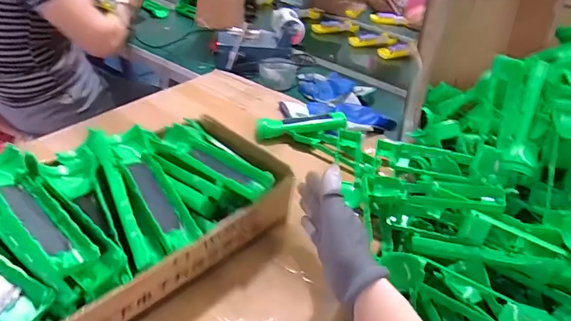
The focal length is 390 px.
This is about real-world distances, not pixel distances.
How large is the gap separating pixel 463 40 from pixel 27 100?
103.3 centimetres

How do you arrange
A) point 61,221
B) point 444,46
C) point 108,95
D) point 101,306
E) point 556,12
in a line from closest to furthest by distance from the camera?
point 101,306 < point 61,221 < point 556,12 < point 444,46 < point 108,95

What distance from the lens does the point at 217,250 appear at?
0.434m

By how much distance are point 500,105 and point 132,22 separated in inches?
35.65

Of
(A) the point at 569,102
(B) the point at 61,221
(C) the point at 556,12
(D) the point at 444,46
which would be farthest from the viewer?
(D) the point at 444,46

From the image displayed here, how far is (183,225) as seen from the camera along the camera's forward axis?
42.9cm

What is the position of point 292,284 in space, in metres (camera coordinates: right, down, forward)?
(0.008, 0.142, 0.450)

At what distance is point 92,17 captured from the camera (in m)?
0.868

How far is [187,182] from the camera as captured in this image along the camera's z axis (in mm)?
443

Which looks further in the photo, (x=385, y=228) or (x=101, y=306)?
(x=385, y=228)

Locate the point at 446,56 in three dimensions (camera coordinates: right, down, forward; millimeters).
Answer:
(346, -223, 839)

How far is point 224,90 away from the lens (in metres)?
0.819

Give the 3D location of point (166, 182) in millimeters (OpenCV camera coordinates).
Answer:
(-134, 25, 443)

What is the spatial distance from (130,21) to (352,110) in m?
0.654

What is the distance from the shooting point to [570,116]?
1.535 feet

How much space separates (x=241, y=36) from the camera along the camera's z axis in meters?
0.904

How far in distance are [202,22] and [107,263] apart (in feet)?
2.576

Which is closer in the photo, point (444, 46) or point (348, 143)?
point (348, 143)

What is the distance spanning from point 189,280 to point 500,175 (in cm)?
40.2

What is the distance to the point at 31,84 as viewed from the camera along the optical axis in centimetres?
95.8

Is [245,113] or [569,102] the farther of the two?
[245,113]

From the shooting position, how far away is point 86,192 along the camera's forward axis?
0.403 m

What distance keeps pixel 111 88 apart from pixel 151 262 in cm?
92.4
